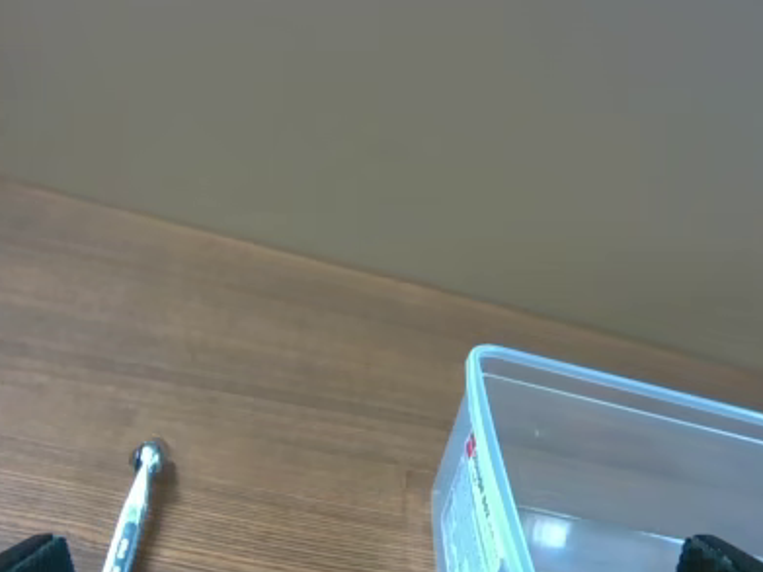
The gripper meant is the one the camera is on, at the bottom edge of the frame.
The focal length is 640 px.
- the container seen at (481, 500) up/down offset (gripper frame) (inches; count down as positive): 4.0
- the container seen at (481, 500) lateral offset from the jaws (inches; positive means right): 1.6
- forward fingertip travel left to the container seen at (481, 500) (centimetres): 13.6
